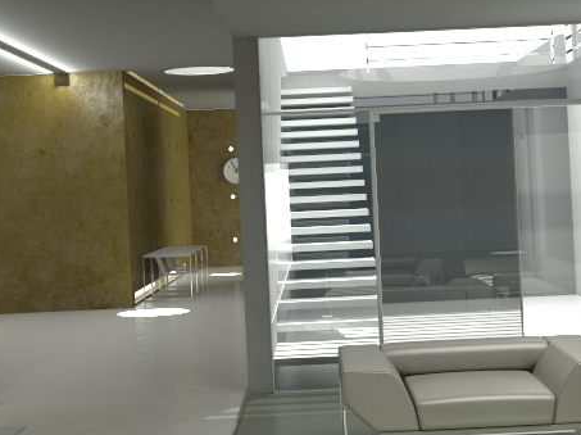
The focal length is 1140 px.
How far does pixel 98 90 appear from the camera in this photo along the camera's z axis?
15805mm

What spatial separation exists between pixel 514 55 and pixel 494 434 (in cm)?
357

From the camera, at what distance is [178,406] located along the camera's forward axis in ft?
27.3

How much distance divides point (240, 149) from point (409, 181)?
131 centimetres

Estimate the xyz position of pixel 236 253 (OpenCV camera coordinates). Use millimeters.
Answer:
(-1119, 743, 23790)

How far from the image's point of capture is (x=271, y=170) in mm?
8639

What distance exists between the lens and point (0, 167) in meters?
15.9

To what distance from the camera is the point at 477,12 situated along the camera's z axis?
7.84 meters

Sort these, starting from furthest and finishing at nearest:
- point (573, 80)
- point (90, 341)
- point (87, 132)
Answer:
point (87, 132), point (90, 341), point (573, 80)

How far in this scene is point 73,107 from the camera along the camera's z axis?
15817 mm

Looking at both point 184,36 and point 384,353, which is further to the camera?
point 184,36

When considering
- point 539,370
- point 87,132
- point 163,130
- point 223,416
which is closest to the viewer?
point 539,370

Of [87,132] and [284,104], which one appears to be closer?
[284,104]

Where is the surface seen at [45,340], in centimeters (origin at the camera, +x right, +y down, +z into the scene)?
(-269, 135, 1264)

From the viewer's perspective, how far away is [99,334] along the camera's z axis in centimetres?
1298

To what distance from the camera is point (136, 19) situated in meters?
11.4

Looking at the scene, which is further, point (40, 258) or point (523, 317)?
point (40, 258)

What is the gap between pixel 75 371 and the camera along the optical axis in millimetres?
10256

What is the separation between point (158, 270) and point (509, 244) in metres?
10.7

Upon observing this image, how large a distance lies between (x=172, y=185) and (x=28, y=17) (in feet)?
33.0

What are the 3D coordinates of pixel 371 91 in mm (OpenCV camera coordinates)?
(615, -956, 8605)

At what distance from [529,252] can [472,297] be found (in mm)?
545

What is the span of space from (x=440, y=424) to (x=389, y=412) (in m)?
0.27
